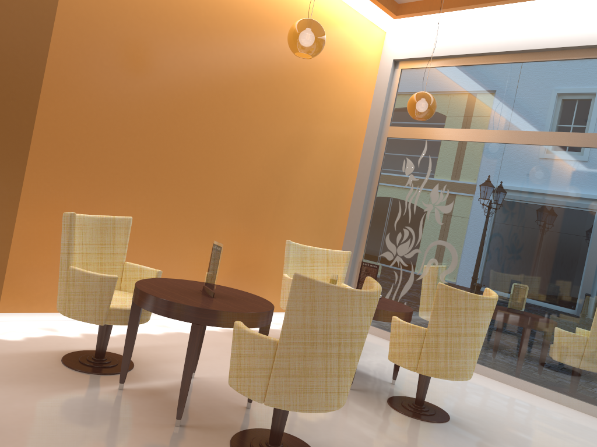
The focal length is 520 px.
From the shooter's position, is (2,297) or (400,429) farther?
(2,297)

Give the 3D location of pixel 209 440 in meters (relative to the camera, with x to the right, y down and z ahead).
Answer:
(-0.48, 1.17, 2.77)

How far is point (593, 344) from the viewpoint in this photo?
4837 millimetres

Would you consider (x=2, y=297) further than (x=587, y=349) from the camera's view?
No

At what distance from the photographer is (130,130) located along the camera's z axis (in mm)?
4464

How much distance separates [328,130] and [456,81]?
1.61 meters

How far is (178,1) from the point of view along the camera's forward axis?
4.60 meters

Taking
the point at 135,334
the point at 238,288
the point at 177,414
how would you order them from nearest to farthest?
1. the point at 177,414
2. the point at 135,334
3. the point at 238,288

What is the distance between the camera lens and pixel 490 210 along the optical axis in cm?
566

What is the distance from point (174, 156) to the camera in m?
4.81

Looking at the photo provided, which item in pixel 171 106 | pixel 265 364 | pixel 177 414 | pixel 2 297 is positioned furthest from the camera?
pixel 171 106

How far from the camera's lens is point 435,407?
4.06 metres

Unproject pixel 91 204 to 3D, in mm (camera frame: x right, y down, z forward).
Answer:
(-1730, -158, 4315)

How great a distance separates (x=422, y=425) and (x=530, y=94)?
3.74 m

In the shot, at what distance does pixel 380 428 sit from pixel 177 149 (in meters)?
2.99

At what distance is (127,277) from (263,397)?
1840mm

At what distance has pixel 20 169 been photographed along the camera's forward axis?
3880 millimetres

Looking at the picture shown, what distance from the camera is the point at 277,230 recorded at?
234 inches

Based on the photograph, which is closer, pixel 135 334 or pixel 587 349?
pixel 135 334

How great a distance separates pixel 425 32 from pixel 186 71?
3222 millimetres

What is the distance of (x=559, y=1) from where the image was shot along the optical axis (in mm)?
5127

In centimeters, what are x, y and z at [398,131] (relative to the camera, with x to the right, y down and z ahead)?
(127, -117, 657)

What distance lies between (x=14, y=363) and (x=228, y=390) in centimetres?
138
